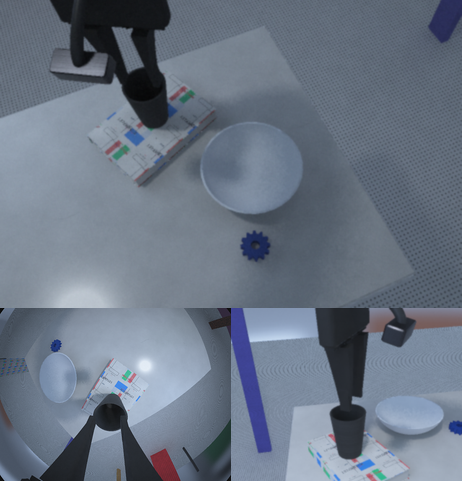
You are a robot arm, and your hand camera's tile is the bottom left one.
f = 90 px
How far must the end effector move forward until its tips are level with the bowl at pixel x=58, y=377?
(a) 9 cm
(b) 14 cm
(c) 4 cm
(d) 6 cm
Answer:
b
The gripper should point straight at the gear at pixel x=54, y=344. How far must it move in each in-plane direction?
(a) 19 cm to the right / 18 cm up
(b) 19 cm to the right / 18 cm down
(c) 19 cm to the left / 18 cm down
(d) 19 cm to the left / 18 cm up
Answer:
d
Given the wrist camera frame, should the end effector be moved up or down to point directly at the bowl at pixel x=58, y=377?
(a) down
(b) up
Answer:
b
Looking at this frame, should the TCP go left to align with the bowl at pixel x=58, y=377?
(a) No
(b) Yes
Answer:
b
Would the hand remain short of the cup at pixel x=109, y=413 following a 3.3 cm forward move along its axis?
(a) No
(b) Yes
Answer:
b
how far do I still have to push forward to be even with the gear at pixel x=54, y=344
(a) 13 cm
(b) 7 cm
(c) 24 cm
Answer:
a
